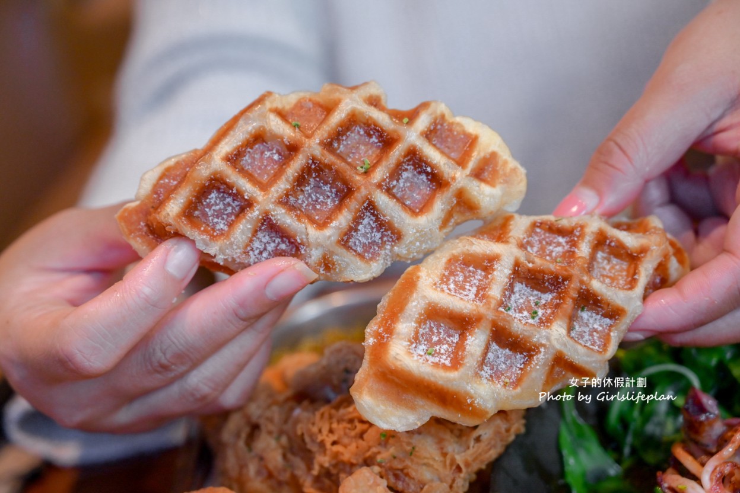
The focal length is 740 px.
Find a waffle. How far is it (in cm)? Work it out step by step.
Position in the image: (328, 182)
Edges: (120, 212), (517, 165)
Apparent size = √((517 - 120)² + (212 - 165)²) = 400 px
Real size ≈ 11.3 cm
Distance = focal length × real size / apparent size = 740 × 11.3 / 400 = 20.9 cm
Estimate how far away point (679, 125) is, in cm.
24.1
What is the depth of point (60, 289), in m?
0.250
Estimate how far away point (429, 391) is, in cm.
19.0
